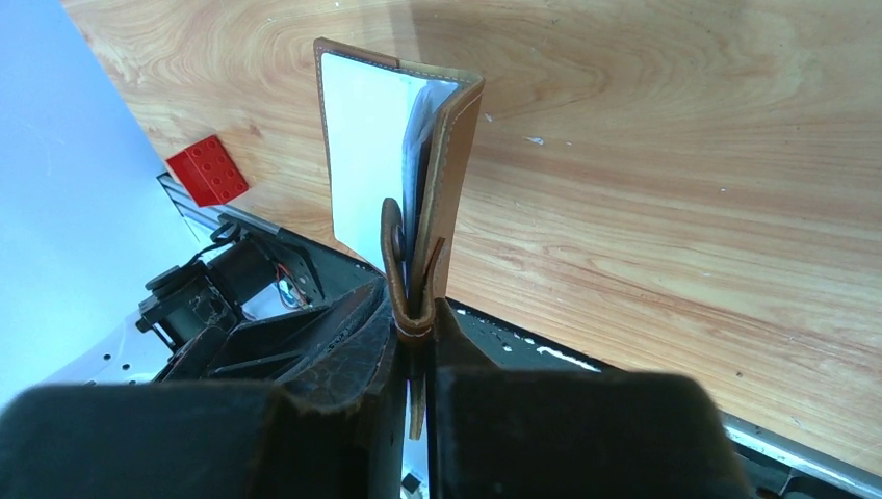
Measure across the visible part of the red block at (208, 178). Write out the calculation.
Physical size ≈ 6.3 cm
Endpoints: (189, 147), (225, 204)
Size in the image = √((225 − 189)² + (204 − 147)²) = 67 px
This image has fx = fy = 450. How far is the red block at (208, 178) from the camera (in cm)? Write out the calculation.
Depth = focal length × physical size ÷ size in the image = 450 × 6.3 ÷ 67 = 42.3 cm
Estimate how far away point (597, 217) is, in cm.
20.4
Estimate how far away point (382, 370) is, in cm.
8.3
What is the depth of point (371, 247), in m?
0.20
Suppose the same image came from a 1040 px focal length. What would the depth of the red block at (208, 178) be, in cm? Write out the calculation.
Depth = focal length × physical size ÷ size in the image = 1040 × 6.3 ÷ 67 = 97.8 cm
